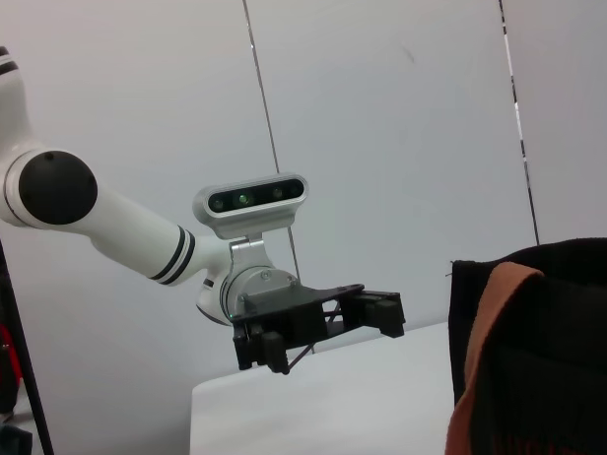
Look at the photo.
Find the depth of pixel (568, 36). Measure in centimeters. Just the number.
=> 90.5
Find the distance between pixel (213, 244) and the camera. Measure in centimeters. Just the number.
=> 58.5
i need the depth for pixel (556, 46)
Measure in centimeters. Just the number.
=> 91.4
Less than 47 cm from the camera: is that where pixel (116, 13) is? Write 1 for yes and 0 for no.
=> 0
Can you measure pixel (583, 188) to pixel (213, 244) in centimeters? Just the number.
=> 63.3
Based on this photo, what's the distance between pixel (377, 369) and pixel (556, 46) in centimeters? Just the number.
=> 55.9
Along the viewing direction, how far away is pixel (583, 188) in centimeters? Just the number.
=> 93.1
How far does the camera sit from pixel (296, 374) in centimeters? Just the number.
=> 83.2
